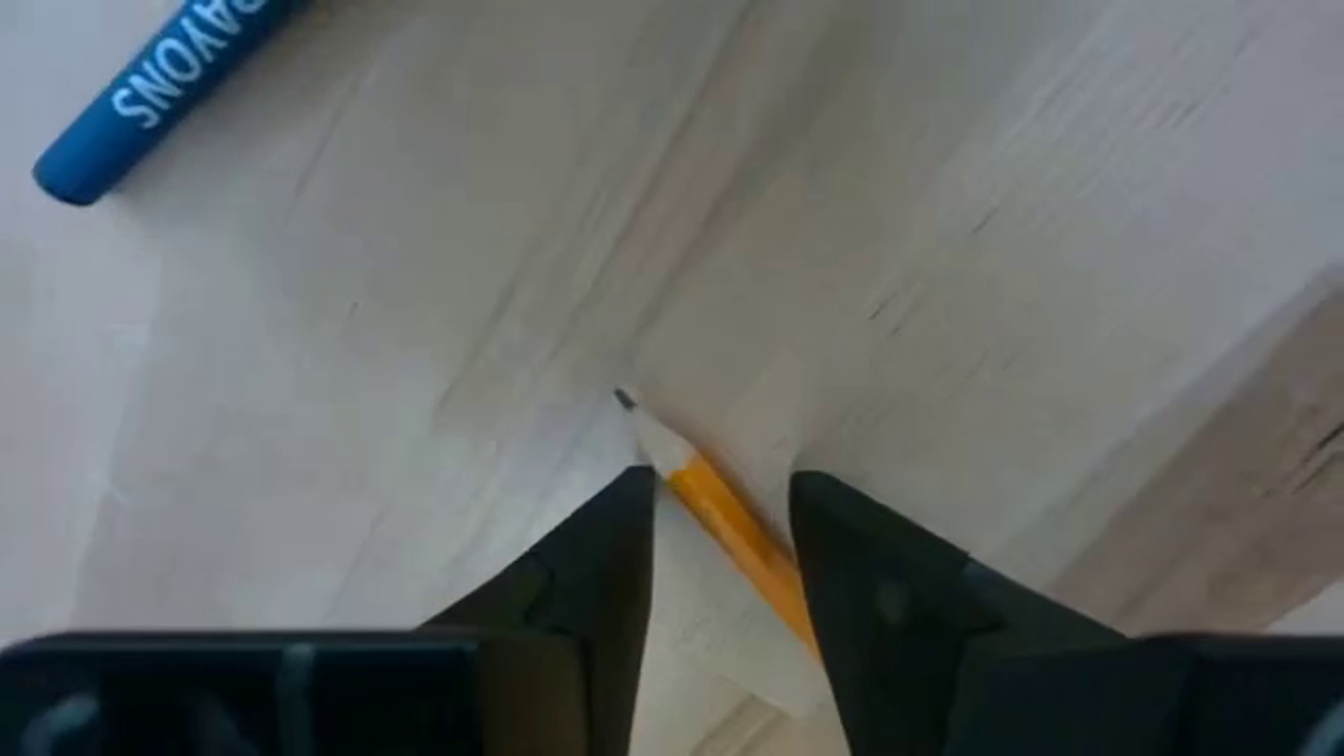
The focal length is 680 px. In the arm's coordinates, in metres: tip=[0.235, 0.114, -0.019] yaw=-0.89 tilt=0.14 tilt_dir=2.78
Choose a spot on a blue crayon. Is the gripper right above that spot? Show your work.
Blue crayon: pixel (177, 89)
Going straight down, the gripper lands at: (739, 502)
Gap right in the image ≈ -0.074 m
Gap up in the image ≈ 0.061 m
Image right, in the arm's axes = (cos(yaw), sin(yaw)) = (cos(-0.89), sin(-0.89)) = (0.629, -0.777)
Image up, in the arm's axes = (-sin(yaw), cos(yaw)) = (0.777, 0.629)
Move = gap right * image right + gap up * image up = -0.074 * (0.629, -0.777) + 0.061 * (0.777, 0.629) = (0.001, 0.096) m
Target = tip + move = (0.235, 0.114) + (0.001, 0.096) = (0.236, 0.210) m
Length of the move = sqrt(0.001^2 + 0.096^2) = 0.096 m
Lined up (within 0.02 m)? 0.096 >= 0.02, so no
